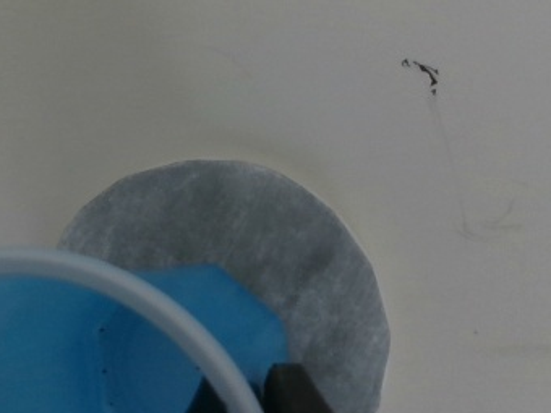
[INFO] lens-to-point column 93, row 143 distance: 17.8 cm.
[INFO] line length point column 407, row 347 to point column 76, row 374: 7.8 cm.
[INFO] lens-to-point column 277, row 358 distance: 17.5 cm.
